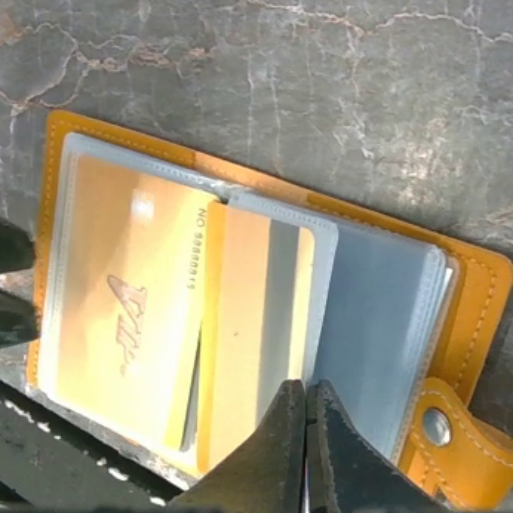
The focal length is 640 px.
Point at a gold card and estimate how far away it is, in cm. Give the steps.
Position in the image: (126, 300)
Edges: (107, 425), (142, 173)
Apparent span = √((142 − 107)² + (425 − 173)²) = 254 px
Physical span ≈ 8.7 cm
Depth = focal length × physical span / apparent span = 640 × 8.7 / 254 = 21.9 cm
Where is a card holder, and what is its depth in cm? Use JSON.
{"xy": [467, 467], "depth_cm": 15.5}
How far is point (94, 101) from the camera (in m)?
0.212
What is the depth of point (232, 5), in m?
0.181
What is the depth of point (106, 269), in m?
0.207
